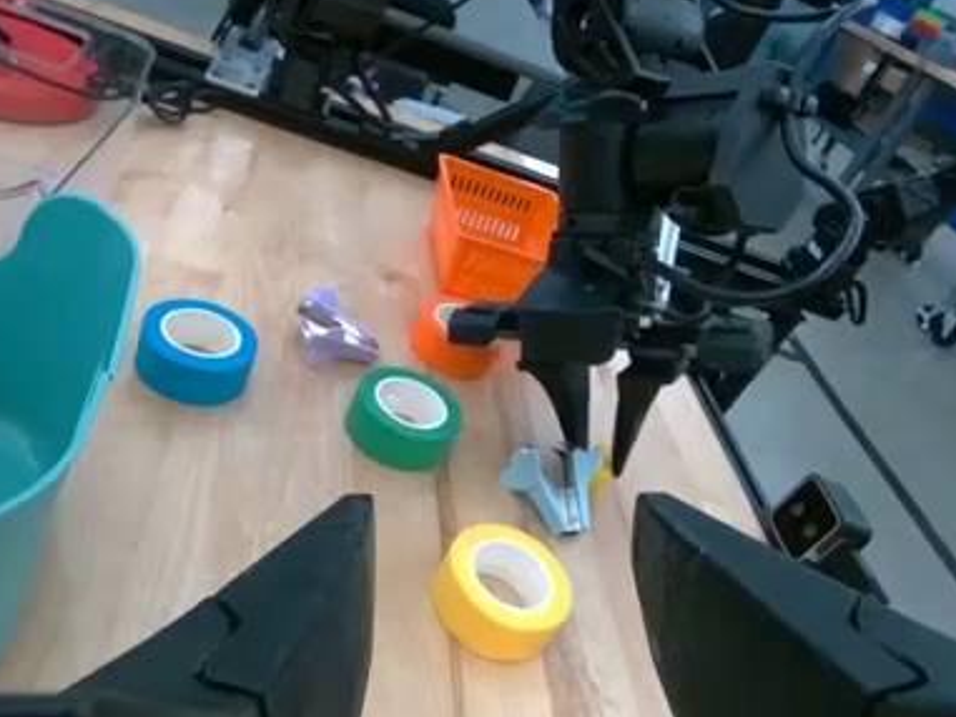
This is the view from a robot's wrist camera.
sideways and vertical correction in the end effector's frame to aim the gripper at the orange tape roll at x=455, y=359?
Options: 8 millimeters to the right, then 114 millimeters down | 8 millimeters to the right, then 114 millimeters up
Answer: 8 millimeters to the right, then 114 millimeters down
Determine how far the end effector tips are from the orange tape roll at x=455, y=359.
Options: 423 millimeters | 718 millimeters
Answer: 423 millimeters
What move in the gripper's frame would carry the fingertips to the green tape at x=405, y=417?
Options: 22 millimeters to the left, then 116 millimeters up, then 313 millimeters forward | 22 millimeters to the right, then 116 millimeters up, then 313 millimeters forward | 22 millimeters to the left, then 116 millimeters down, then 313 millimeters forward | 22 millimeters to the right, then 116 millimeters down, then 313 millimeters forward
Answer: 22 millimeters to the left, then 116 millimeters down, then 313 millimeters forward
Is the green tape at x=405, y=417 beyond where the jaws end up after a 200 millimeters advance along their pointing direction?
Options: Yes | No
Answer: Yes
